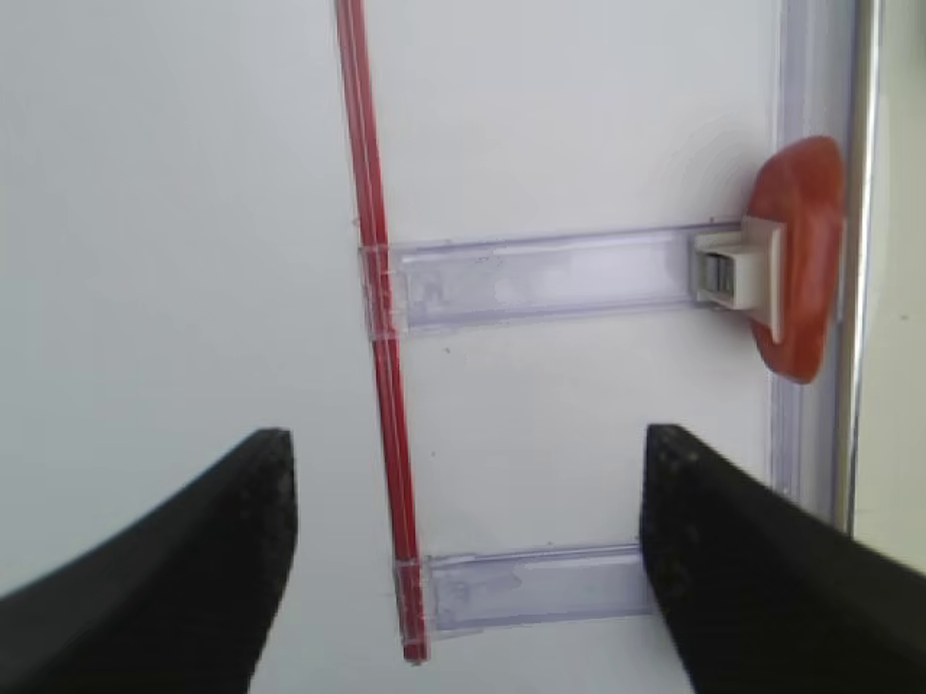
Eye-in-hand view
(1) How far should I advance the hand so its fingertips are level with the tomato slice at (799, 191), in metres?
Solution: Roughly 0.12 m ahead of the tips.
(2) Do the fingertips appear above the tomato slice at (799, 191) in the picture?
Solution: No.
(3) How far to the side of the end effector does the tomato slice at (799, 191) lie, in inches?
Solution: For the tomato slice at (799, 191): 4 in right.
